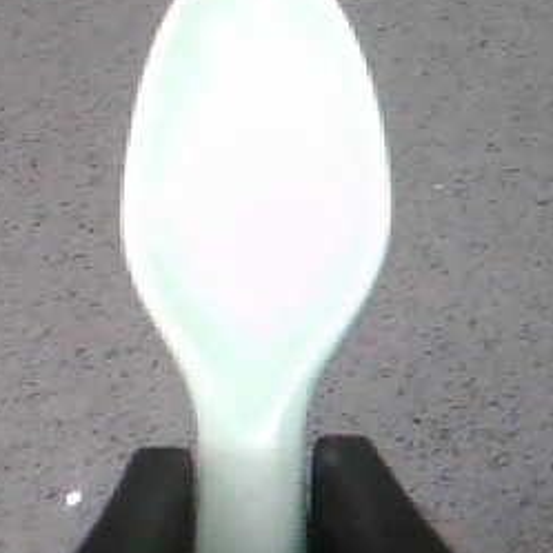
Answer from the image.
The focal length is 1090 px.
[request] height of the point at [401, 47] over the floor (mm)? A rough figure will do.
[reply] 0 mm.
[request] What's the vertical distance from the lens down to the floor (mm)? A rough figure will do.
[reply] 402 mm.
